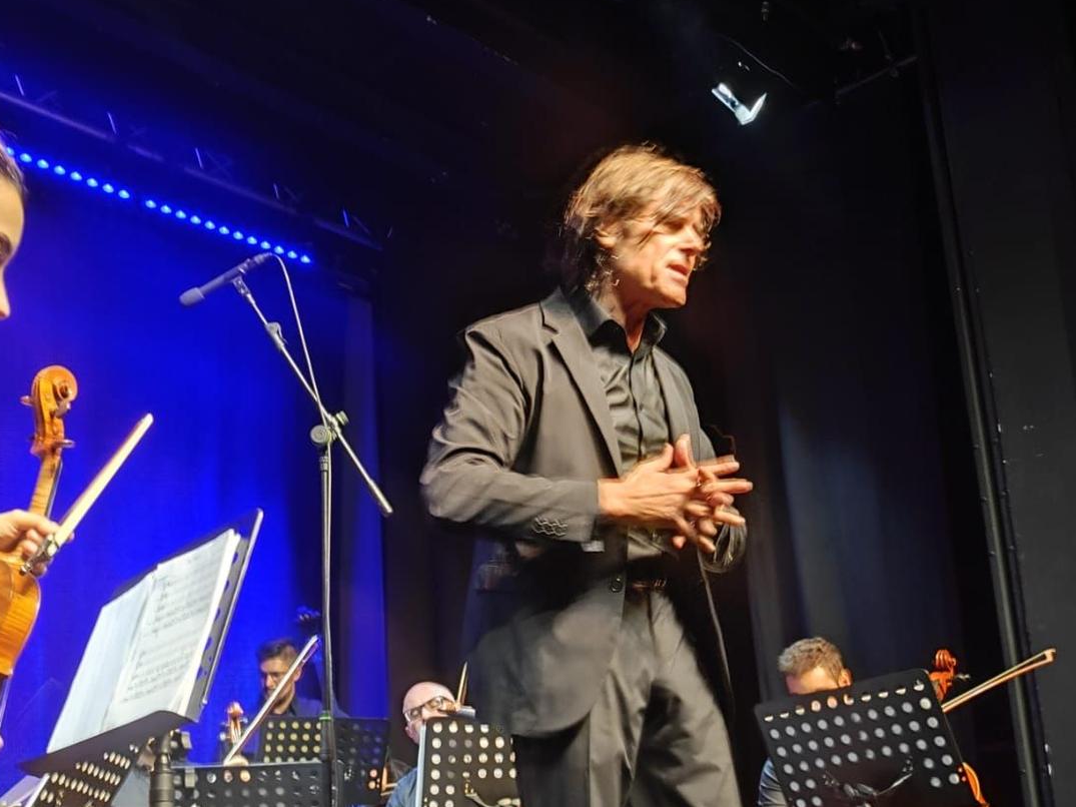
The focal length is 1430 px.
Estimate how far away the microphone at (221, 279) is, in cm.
491.4
